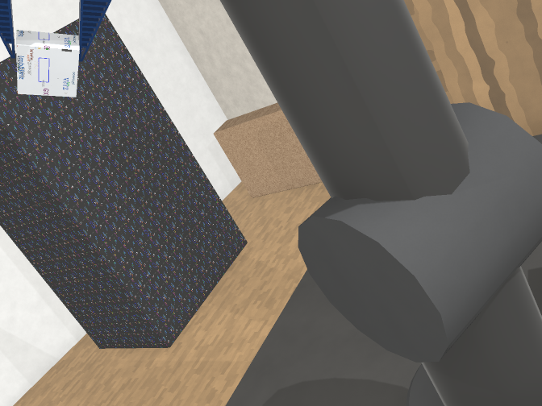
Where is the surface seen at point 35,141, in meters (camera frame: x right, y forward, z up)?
(-0.936, 2.324, 0.245)

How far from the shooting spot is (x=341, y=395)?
1.754 feet

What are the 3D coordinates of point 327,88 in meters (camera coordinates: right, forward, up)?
(0.028, 0.292, 0.057)

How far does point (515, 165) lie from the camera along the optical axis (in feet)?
1.082

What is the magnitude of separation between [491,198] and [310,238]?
0.336ft

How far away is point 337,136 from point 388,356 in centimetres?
30.8

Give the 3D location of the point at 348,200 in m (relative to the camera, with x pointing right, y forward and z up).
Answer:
(0.042, 0.327, 0.001)

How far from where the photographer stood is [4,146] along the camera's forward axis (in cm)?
231.4

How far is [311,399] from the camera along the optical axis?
1.797ft

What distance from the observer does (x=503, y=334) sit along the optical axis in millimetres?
351

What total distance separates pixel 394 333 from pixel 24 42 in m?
0.573

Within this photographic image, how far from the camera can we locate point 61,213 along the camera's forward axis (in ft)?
7.925

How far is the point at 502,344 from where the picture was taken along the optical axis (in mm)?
352

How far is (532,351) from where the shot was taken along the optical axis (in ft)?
1.191

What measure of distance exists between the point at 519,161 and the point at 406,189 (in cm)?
7.2

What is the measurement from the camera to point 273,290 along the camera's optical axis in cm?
266.3
